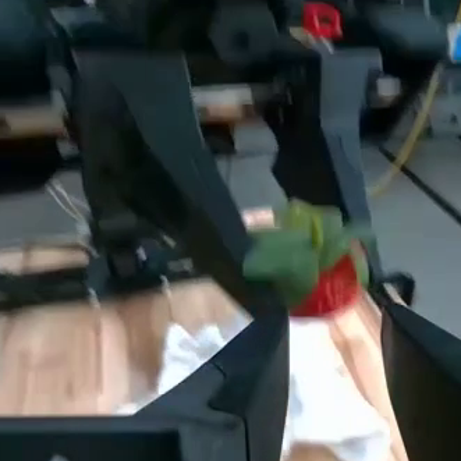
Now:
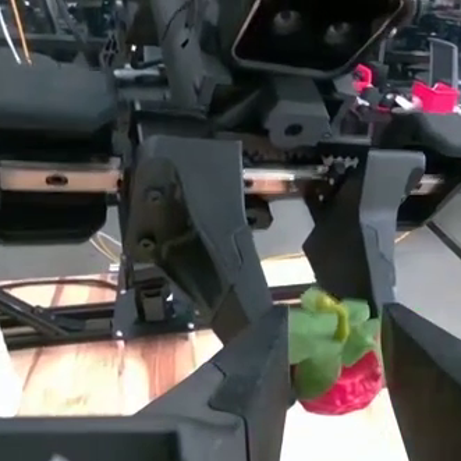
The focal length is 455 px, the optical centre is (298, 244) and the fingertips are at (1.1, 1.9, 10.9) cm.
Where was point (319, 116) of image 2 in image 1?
[265, 21]
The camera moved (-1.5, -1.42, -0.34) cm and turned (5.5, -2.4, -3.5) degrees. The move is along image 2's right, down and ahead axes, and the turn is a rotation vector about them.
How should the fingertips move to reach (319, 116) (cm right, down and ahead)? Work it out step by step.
In image 1: (265, 21)
Lens distortion: small
With the camera's turn undone = (265, 21) rotated by (-5.5, 2.4, 3.5) degrees = (297, 72)
Parallax in y = 72 − 116 = -44 px
Pixels from centre = 72 − 244 = -172 px
Depth = (focal length × move down − pixels from centre × move ahead) / parallax = (455 × (-1.42) − (-172) × (-0.34)) / (-44) = (-646.1 − 58.48) / (-44) = -704.58 / (-44) = 16.0 cm
Right of the camera = (x − centre x) × depth / focal length = (319 − 298) × 16.0 / 455 = 0.7 cm
Down from the camera = (y − centre y) × depth / focal length = (116 − 244) × 16.0 / 455 = -4.5 cm
From the fingertips = (right, down, depth) − fingertips = (0.7, -4.5, 16.0) − (1.1, 1.9, 10.9) = (-0.4, -6.4, 5.1) cm
If I closed now, would that point be between the fingertips? no
